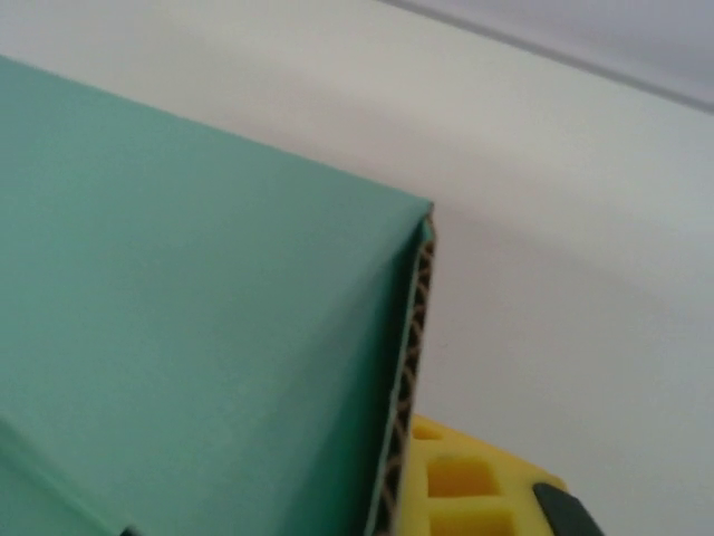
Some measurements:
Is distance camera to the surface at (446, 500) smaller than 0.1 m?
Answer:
yes
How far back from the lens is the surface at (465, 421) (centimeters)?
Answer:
approx. 23 cm
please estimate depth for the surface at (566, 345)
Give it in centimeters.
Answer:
approx. 25 cm
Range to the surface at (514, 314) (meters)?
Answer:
approx. 0.26 m
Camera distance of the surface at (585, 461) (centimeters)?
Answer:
approx. 22 cm
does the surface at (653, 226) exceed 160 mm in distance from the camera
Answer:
yes
